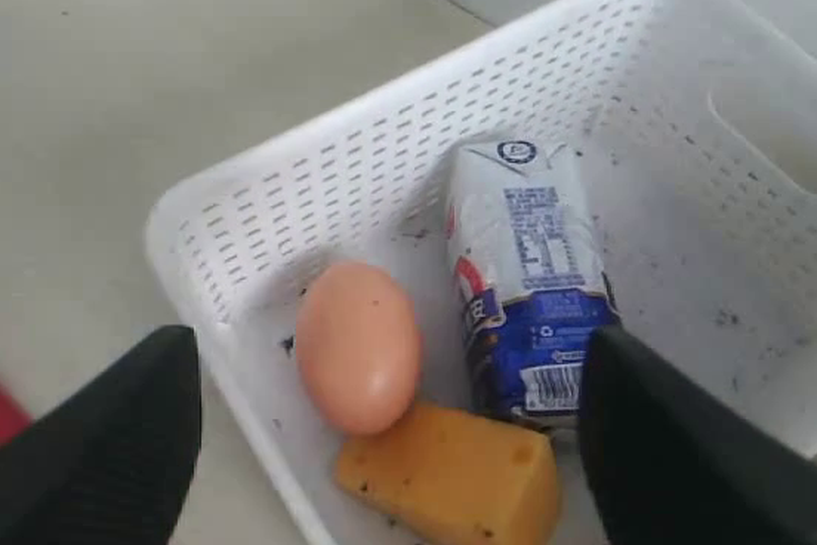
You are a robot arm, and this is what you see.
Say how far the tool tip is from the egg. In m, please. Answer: 0.104
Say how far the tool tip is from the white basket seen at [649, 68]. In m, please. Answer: 0.212
